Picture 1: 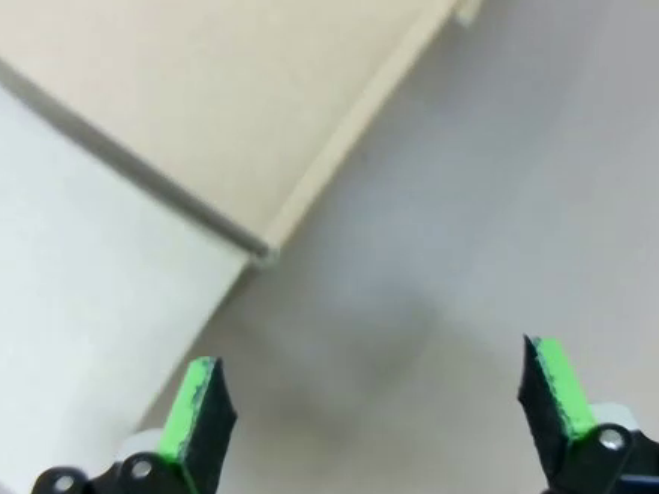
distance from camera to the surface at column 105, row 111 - 141 millimetres
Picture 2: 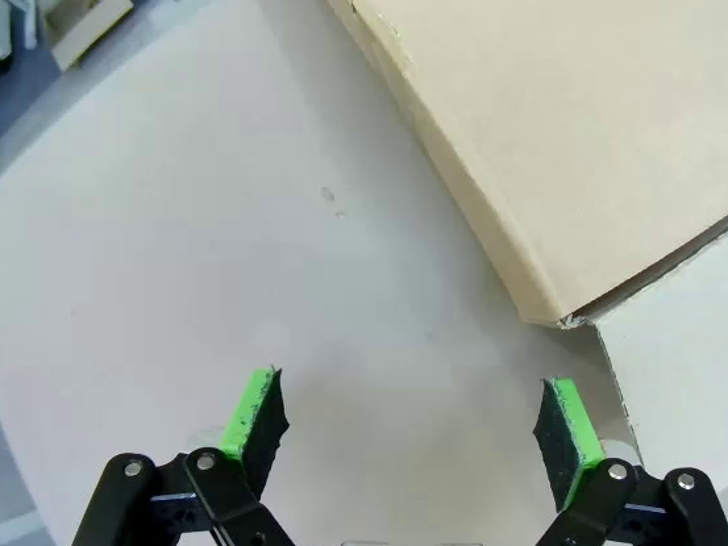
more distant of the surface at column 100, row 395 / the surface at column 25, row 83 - the surface at column 25, row 83
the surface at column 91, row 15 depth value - 1060 millimetres
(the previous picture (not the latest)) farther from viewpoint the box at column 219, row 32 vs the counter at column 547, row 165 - the counter
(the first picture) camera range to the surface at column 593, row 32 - 270 millimetres
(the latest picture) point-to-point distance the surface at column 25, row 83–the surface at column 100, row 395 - 1355 millimetres
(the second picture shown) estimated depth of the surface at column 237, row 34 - 273 millimetres
